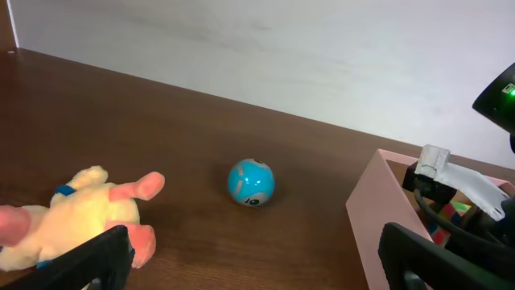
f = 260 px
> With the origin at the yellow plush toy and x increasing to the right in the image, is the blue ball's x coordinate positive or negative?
positive
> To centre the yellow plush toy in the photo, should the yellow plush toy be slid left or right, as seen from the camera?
right
